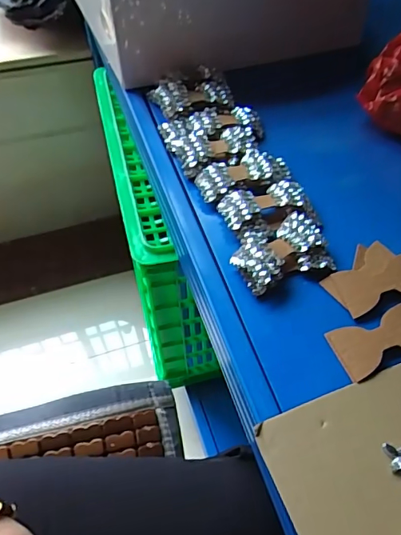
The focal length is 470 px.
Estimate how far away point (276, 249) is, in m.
0.422
